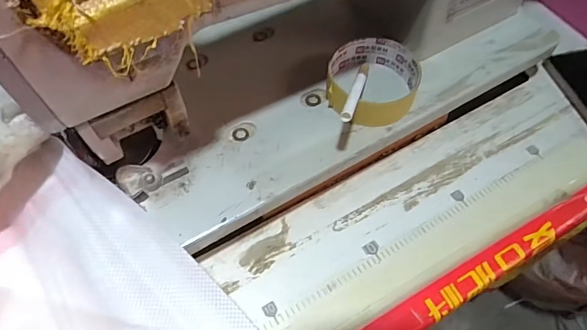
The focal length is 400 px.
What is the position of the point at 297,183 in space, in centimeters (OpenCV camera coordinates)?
(0.3, 1.5, 32.2)

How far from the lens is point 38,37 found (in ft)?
0.624

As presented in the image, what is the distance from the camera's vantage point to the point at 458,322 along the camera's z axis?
0.981 meters

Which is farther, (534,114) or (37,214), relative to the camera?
(534,114)

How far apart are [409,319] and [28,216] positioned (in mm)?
305

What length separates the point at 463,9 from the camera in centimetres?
36.5

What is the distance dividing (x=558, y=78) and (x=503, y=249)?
0.231m

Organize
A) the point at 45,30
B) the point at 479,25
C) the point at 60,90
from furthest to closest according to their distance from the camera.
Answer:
the point at 479,25
the point at 60,90
the point at 45,30

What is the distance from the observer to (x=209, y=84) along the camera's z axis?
38.2 cm

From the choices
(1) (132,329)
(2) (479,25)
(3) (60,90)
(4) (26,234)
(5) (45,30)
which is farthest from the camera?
(2) (479,25)

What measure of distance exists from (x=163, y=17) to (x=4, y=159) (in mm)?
161

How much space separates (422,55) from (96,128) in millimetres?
295

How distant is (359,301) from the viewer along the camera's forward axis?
32.1 centimetres

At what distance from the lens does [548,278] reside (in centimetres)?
78.8

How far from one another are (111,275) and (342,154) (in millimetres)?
197

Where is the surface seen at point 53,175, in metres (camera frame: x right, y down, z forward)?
(-0.188, 0.008, 0.312)

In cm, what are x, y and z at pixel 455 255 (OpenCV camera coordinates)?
(13.9, 7.8, 34.1)

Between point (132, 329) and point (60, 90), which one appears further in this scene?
point (132, 329)

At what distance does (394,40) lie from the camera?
14.98 inches

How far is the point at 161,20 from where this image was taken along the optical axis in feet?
0.664

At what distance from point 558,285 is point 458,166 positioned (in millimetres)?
569

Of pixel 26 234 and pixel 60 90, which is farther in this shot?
pixel 26 234

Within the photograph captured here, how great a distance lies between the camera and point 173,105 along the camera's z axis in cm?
28.8
